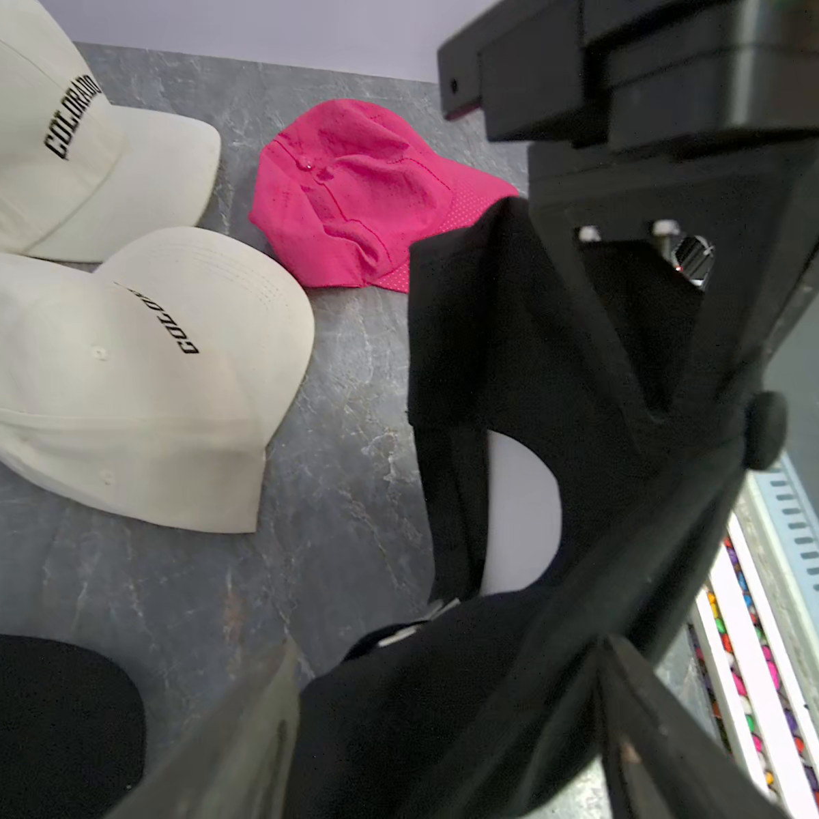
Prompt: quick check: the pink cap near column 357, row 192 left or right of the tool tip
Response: Left

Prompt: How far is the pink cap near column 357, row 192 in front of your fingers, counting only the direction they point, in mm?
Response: 375 mm

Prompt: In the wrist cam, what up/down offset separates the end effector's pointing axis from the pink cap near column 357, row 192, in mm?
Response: Up: 61 mm

